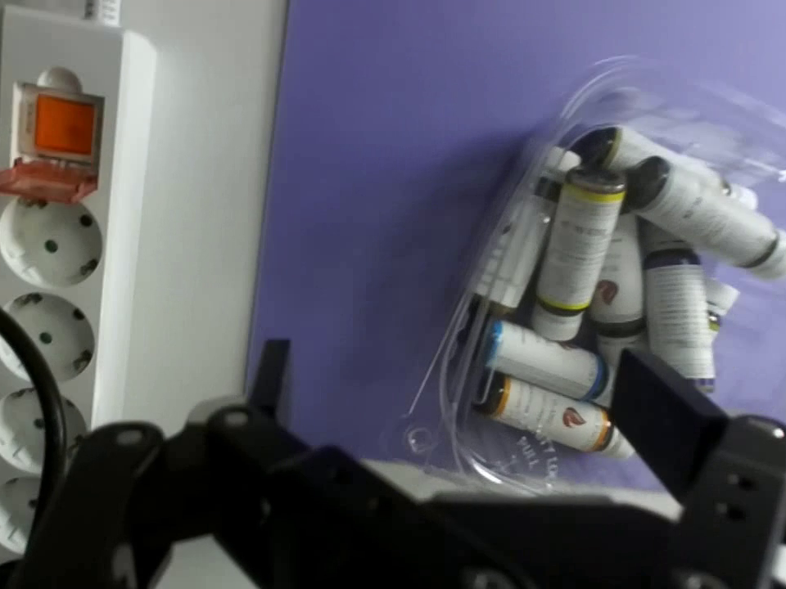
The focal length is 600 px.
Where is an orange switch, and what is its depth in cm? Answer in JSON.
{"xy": [65, 119], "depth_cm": 23.3}
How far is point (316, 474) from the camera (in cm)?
9.2
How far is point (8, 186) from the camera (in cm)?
21.6
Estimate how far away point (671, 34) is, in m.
0.272
